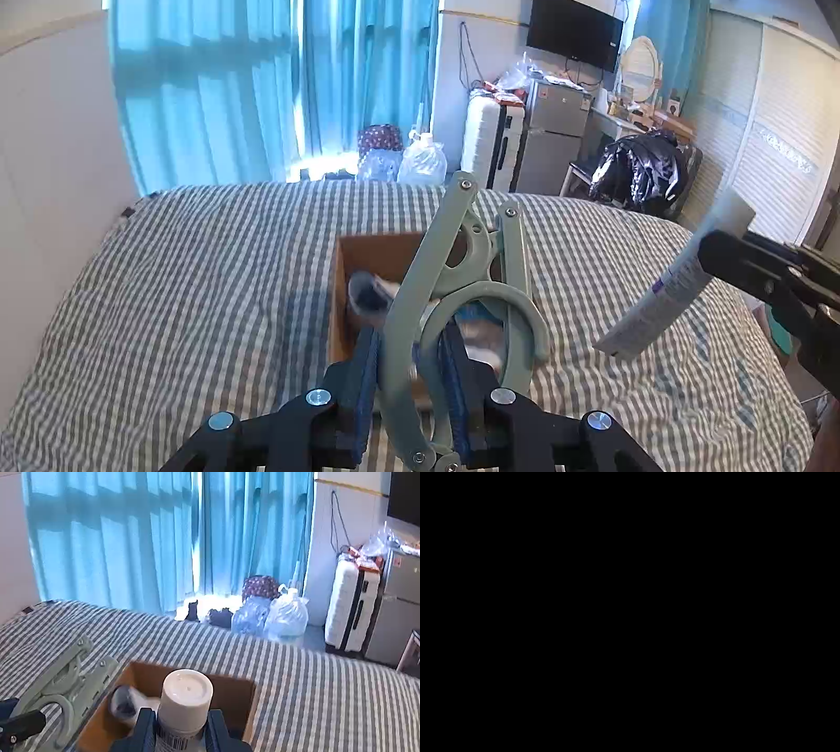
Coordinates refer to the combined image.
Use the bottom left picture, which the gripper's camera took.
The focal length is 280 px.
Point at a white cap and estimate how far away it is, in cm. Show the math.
Location: (185, 699)
Endpoints: (176, 735), (192, 670)
Size in pixels = √((192 − 176)² + (735 − 670)²) = 67 px
Physical size ≈ 2.7 cm
Distance from the camera = focal length × physical size / size in pixels = 280 × 2.7 / 67 = 11.3 cm
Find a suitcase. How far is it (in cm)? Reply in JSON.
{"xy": [348, 608], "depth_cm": 156.4}
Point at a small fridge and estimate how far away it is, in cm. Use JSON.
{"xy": [402, 613], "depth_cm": 140.5}
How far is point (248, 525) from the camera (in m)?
2.080
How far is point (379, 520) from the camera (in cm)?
149.8
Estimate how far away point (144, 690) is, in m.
0.508
